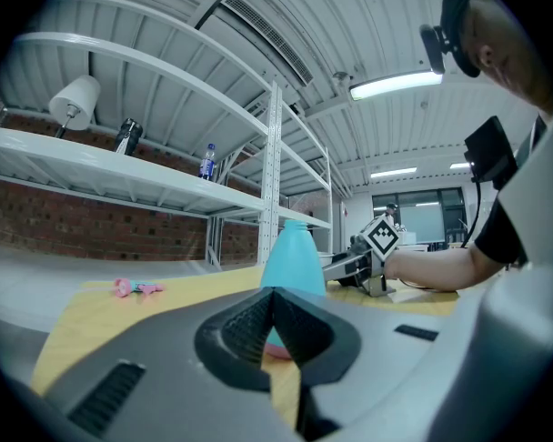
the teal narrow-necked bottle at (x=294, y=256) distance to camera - 0.14 meters
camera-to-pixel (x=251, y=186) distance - 1.44 meters
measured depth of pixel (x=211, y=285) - 0.29 meters
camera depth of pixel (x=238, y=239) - 1.28 meters
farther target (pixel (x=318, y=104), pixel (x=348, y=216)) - Pixel (x=348, y=216)
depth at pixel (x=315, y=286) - 0.13 meters
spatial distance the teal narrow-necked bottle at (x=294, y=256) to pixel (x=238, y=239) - 1.21 meters
